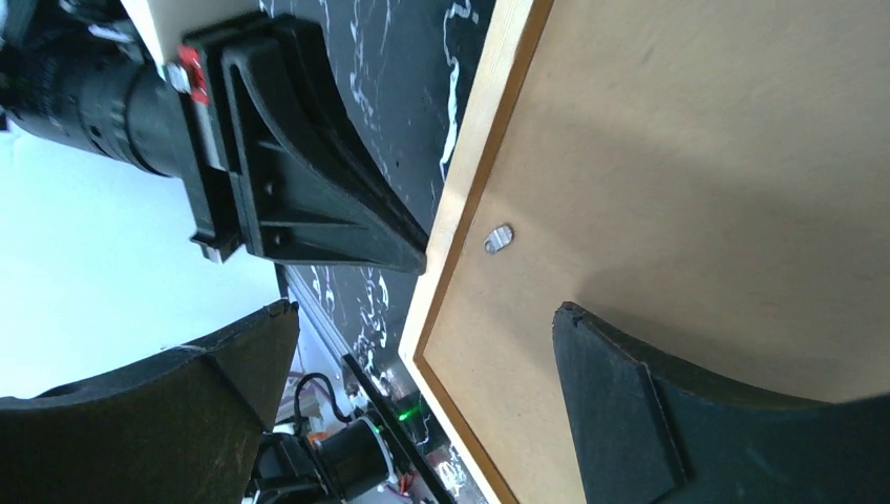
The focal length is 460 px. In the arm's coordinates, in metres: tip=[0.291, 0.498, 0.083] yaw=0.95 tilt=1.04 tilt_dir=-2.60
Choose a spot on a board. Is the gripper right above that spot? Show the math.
Board: at (672, 151)
Spot straight below the gripper: (532, 268)
Gap right in the picture ≈ 0.043 m
Gap up in the picture ≈ 0.057 m
Picture right, in the arm's axes = (cos(yaw), sin(yaw)) = (cos(0.95), sin(0.95)) = (0.582, 0.813)
Picture up, in the arm's axes = (-sin(yaw), cos(yaw)) = (-0.813, 0.582)
Move = gap right · picture right + gap up · picture up = 0.043 · (0.582, 0.813) + 0.057 · (-0.813, 0.582) = (-0.021, 0.068) m
Goal = tip + move = (0.291, 0.498) + (-0.021, 0.068) = (0.270, 0.566) m
Distance to move = √((-0.021)² + 0.068²) = 0.071 m
Lined up (within 0.02 m)? 0.071 ≥ 0.02, so no
